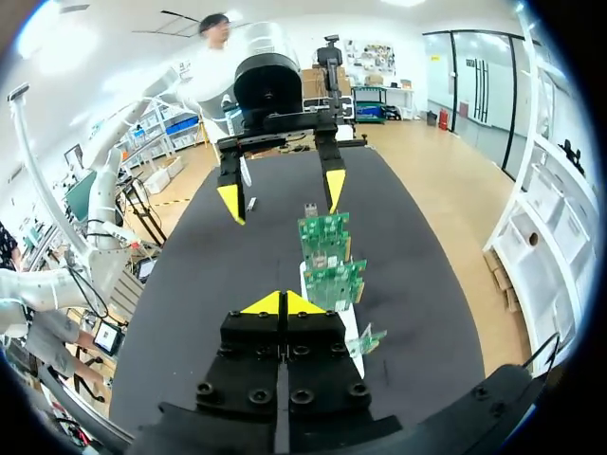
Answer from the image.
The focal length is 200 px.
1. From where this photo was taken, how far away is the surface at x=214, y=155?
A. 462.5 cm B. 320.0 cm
B
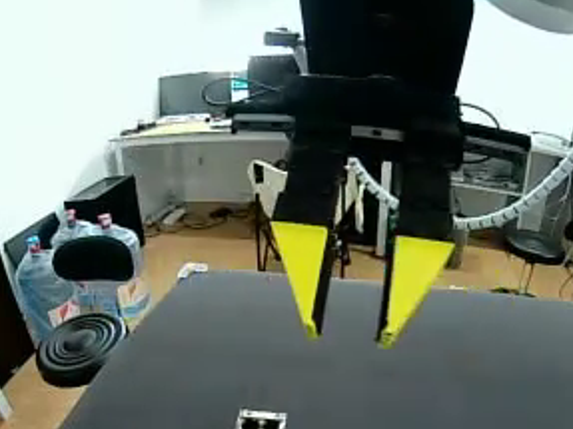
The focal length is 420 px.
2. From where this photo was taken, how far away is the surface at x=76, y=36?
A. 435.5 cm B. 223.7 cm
B
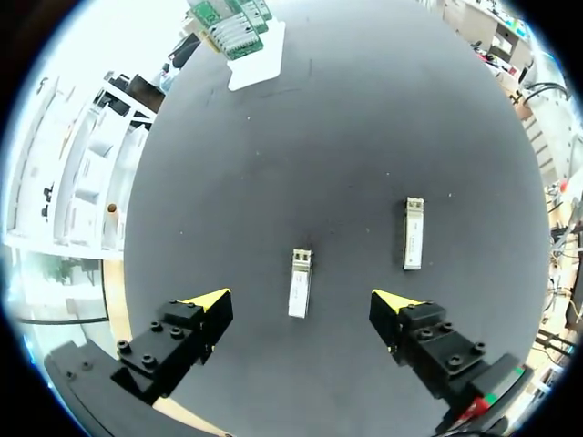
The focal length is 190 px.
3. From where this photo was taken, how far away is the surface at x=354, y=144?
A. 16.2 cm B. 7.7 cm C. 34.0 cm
A
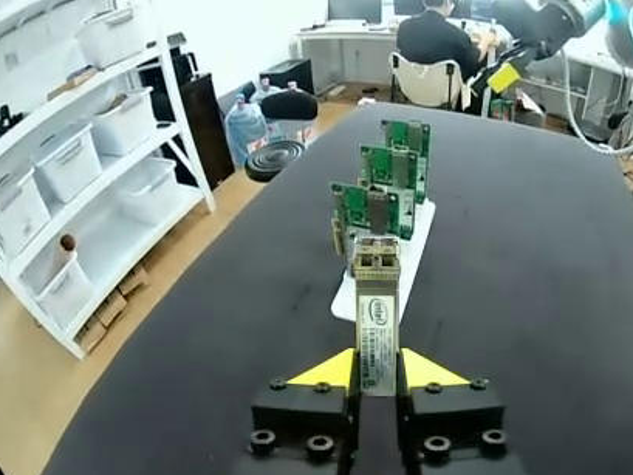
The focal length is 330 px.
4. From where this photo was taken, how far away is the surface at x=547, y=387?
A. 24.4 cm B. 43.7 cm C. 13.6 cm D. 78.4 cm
A
